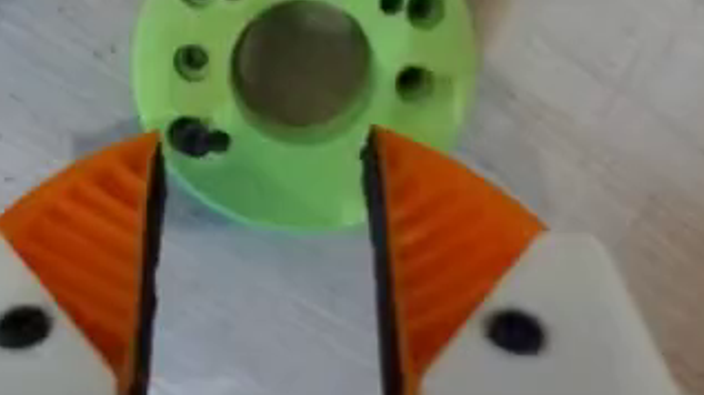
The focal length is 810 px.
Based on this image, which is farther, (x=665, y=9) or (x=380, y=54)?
(x=665, y=9)

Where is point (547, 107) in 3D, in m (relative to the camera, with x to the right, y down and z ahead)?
(0.055, -0.026, 0.241)

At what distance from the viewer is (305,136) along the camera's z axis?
0.22 m

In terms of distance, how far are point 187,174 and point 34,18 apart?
0.06m

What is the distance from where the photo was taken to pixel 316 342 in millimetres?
256

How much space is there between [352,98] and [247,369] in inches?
3.66

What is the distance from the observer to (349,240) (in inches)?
9.71

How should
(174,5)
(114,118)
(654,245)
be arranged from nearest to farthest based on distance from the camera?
(174,5), (114,118), (654,245)

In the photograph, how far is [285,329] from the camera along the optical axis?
0.25 m

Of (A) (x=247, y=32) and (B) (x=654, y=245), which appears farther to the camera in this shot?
(B) (x=654, y=245)

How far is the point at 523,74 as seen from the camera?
0.777 ft

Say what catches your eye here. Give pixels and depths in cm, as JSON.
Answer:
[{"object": "small dark screw", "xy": [194, 138], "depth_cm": 21.2}, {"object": "lime-green disc", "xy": [303, 67], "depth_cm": 22.4}]

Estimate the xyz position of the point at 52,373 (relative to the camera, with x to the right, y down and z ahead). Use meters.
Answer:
(-0.049, 0.029, 0.130)

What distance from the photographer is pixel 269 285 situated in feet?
0.81

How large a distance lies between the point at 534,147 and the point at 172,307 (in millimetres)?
118

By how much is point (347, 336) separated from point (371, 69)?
87mm

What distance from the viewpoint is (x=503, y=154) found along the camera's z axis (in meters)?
0.24

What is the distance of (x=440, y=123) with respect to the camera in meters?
0.22
